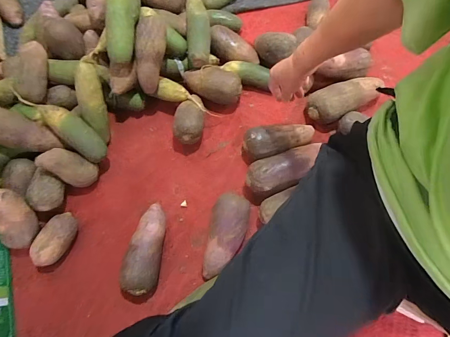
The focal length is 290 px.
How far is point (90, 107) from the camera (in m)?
0.64
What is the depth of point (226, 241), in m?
0.57
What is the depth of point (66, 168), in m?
0.62
